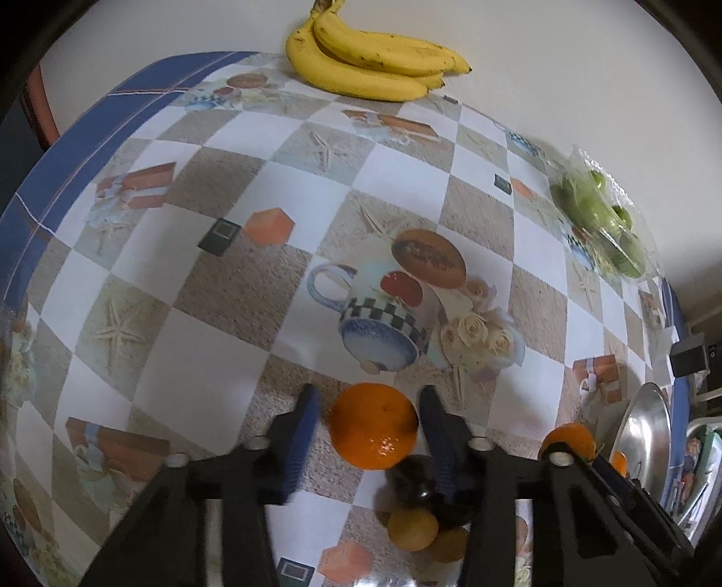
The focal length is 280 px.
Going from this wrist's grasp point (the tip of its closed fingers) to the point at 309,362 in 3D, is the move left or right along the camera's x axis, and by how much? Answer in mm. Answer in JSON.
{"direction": "left", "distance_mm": 29}

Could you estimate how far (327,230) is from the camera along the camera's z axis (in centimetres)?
16.5

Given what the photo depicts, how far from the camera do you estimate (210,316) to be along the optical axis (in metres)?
0.135

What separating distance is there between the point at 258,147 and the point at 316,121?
61 millimetres

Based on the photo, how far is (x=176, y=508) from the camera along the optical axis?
4.5 cm

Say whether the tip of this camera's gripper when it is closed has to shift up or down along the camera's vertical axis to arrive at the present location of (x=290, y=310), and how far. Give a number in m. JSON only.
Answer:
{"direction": "up", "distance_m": 0.039}

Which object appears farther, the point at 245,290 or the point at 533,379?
the point at 533,379

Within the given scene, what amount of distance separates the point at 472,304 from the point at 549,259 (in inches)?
4.28

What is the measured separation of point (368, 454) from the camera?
10.4 centimetres

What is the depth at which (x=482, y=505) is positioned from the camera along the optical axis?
5.2 centimetres

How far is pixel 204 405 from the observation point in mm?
120

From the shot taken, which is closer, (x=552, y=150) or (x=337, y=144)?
(x=337, y=144)

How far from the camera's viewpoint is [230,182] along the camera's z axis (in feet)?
0.530

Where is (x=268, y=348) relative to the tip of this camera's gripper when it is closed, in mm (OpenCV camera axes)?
(-50, -19, 7)

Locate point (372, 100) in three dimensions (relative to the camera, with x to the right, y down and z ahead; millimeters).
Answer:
(8, -233, 231)

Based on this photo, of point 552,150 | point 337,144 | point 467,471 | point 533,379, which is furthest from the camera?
point 552,150

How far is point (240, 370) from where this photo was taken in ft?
0.428

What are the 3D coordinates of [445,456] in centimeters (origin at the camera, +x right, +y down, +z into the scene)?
(2.6, 4.5, 7.9)

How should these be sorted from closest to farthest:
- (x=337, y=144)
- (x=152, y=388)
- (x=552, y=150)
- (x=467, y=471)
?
(x=467, y=471), (x=152, y=388), (x=337, y=144), (x=552, y=150)

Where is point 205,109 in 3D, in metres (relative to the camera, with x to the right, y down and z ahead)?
(-0.160, -0.208, 0.183)

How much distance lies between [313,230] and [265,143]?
0.099 meters

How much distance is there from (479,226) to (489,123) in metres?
0.216

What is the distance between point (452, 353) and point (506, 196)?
0.166 metres

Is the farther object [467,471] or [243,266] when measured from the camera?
[243,266]

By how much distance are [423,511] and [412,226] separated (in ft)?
0.564

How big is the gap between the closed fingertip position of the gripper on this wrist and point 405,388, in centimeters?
2.7

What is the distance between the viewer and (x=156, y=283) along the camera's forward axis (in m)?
0.132
